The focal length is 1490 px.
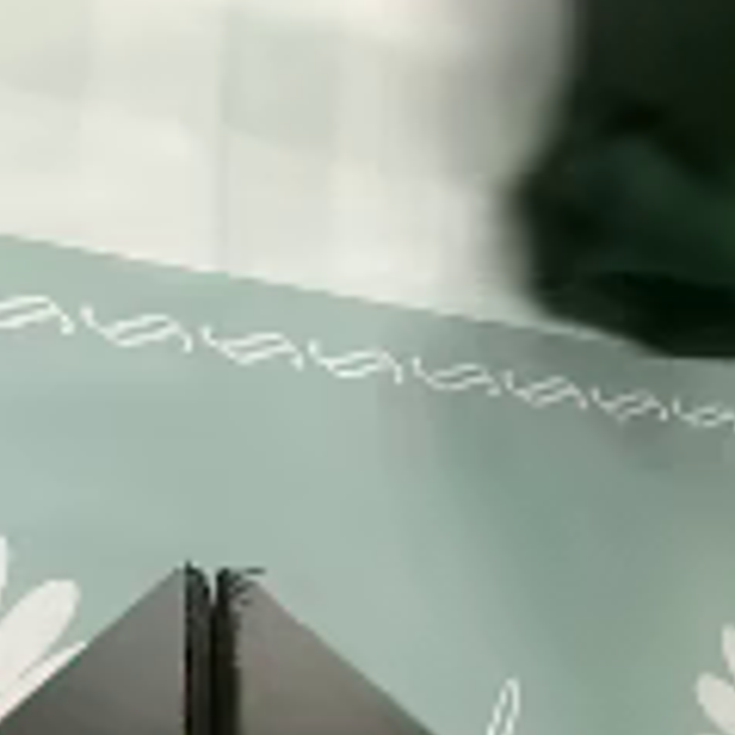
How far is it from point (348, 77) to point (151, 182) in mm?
73

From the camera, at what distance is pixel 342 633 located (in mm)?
404

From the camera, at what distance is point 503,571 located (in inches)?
17.22

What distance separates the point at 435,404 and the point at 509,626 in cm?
6.9

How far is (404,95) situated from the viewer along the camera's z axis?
436 millimetres

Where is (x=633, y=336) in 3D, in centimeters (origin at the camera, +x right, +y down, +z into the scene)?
(8.3, -1.0, 47.7)

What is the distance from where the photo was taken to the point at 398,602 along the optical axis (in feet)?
1.36

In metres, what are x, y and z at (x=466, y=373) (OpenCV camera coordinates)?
(0.029, 0.002, 0.438)

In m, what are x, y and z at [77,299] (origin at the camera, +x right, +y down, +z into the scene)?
(-0.073, -0.017, 0.371)

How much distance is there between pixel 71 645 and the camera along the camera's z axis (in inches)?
14.16

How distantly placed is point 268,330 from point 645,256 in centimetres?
11.0

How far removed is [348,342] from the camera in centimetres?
41.6

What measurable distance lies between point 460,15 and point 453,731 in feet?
0.69

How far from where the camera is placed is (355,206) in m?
0.42

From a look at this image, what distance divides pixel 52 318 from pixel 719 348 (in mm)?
216

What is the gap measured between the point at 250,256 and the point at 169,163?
3.3cm

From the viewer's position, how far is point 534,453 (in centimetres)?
44.9

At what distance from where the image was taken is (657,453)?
0.48 meters
